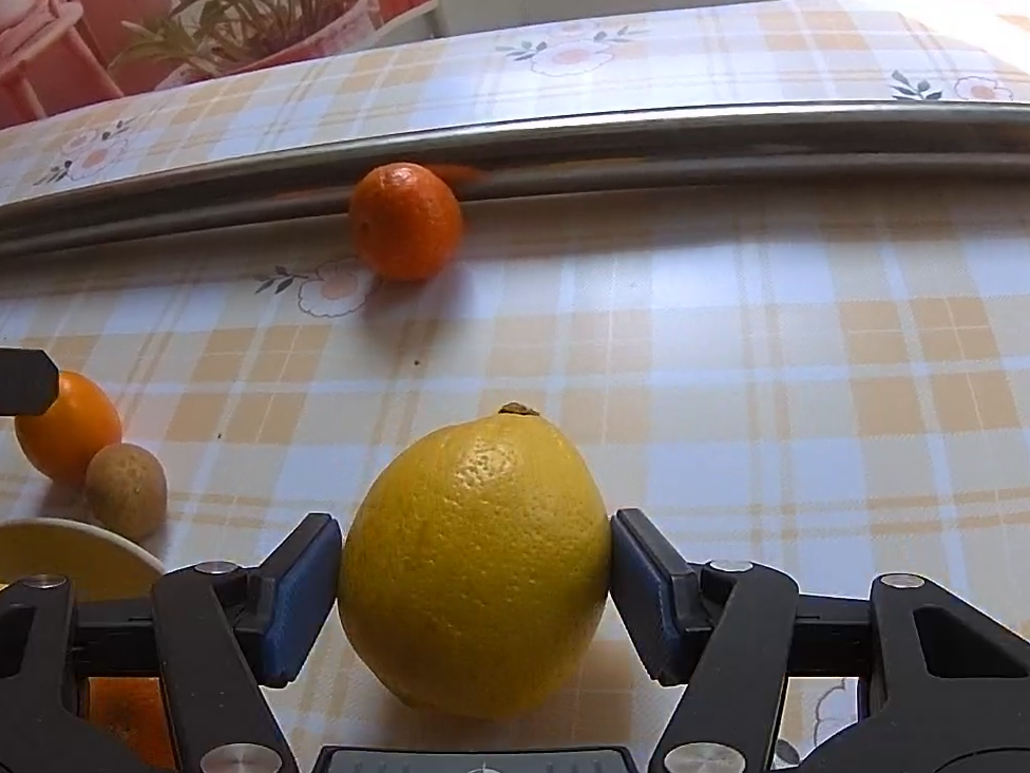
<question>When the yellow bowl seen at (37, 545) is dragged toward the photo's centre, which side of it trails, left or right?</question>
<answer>left</answer>
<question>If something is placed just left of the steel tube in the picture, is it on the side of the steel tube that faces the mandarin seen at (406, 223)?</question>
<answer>yes</answer>
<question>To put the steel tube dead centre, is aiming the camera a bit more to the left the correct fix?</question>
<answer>no</answer>
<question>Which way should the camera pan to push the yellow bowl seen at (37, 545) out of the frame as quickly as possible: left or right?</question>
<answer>right</answer>
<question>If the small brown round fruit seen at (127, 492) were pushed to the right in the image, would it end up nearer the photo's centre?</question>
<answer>yes</answer>
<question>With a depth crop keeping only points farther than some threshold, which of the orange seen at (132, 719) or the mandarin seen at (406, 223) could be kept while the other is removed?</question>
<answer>the mandarin</answer>
